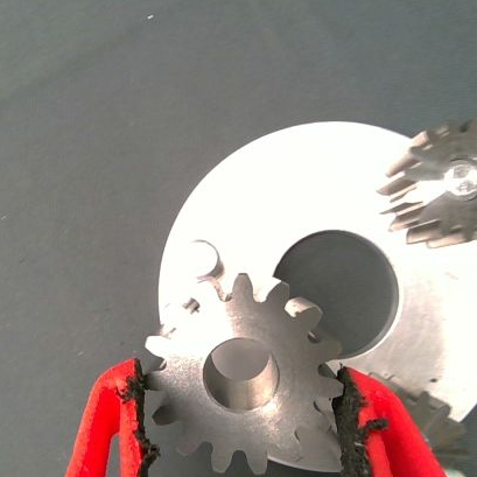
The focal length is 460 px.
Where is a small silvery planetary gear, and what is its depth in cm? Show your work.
Position in the image: (450, 189)
Opposite edges: (437, 130), (472, 239)
Span in the image = √((472 − 437)² + (239 − 130)²) = 114 px
Real span ≈ 3.8 cm
Depth = focal length × real span / span in the image = 460 × 3.8 / 114 = 15.3 cm
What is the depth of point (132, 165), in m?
0.183
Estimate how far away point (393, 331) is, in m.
0.171
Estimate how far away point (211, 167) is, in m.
0.182
